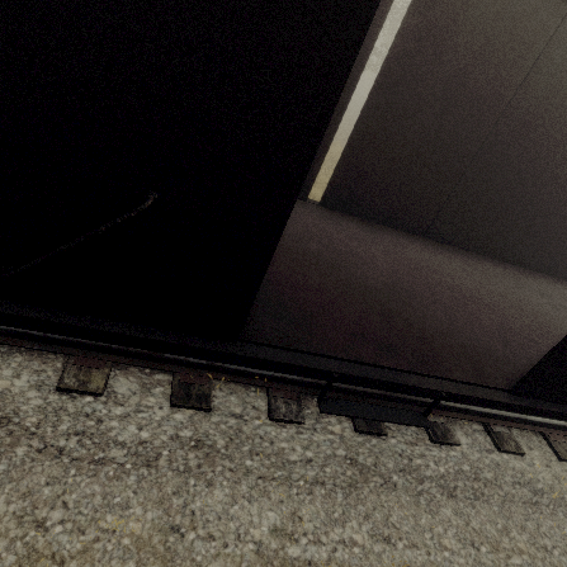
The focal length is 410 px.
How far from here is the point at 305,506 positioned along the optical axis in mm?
3809

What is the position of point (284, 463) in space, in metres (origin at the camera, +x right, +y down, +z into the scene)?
(0.01, 1.79, 4.00)

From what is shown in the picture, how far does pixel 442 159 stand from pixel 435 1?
6.55 feet

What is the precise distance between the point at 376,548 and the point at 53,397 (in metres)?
3.24

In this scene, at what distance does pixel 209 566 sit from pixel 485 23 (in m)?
6.54

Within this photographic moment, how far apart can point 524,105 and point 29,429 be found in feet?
23.1

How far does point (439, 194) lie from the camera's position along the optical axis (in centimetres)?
646

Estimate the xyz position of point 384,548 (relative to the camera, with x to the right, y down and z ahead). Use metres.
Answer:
(0.94, 2.46, 3.77)

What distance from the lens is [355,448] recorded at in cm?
441

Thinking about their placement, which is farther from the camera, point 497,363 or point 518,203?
point 518,203

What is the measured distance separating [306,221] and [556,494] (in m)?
4.60

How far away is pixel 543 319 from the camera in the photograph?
588 centimetres

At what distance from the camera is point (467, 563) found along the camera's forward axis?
156 inches

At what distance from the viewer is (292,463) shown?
4038mm

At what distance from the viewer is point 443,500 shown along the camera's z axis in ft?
14.7

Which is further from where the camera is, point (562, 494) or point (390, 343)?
point (562, 494)

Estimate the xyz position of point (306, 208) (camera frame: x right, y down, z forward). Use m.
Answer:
(0.33, -1.09, 5.97)

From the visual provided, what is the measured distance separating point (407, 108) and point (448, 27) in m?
0.99

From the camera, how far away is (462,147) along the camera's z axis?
6052mm

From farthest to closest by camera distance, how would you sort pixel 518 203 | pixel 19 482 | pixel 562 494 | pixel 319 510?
pixel 518 203, pixel 562 494, pixel 319 510, pixel 19 482

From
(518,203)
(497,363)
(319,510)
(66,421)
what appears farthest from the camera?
(518,203)

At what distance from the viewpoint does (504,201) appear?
21.8 feet

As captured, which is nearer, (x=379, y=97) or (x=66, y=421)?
(x=66, y=421)
